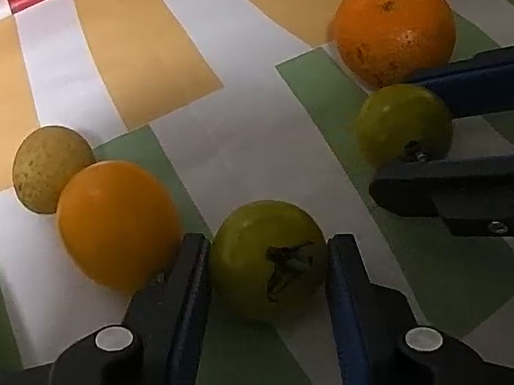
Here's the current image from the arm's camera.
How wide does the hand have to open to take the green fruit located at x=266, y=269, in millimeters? Approximately 26 mm
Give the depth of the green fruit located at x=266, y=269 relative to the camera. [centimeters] Approximately 10.5 cm
